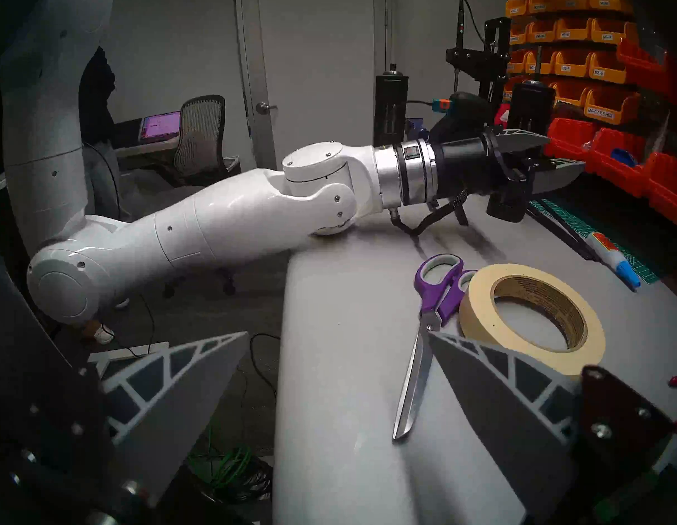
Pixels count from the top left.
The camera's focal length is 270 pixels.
the depth at the spot at pixel [137, 65] (metres)? 1.71 metres
Of the spot at pixel [146, 334] and the spot at pixel [422, 111], which sits deeper in the scene? the spot at pixel [422, 111]
Which is farther away in this picture, the spot at pixel [218, 300] or the spot at pixel [84, 253]? the spot at pixel [218, 300]
Which one is farther, camera-wise: the spot at pixel [476, 205] or the spot at pixel [397, 385]? the spot at pixel [476, 205]
Based on this photo, what's the distance between the spot at pixel [218, 300] and the spot at pixel [137, 65] (metres)? 1.97 metres
